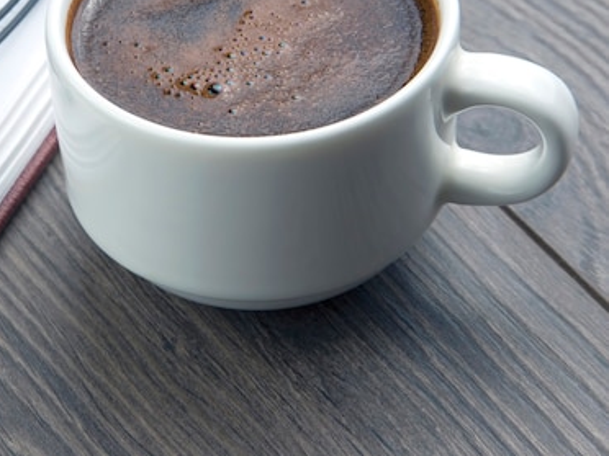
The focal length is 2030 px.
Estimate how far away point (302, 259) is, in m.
0.366
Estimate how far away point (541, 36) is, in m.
0.430
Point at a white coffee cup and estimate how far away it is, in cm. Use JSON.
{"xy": [302, 174], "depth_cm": 35.2}
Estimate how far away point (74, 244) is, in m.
0.410
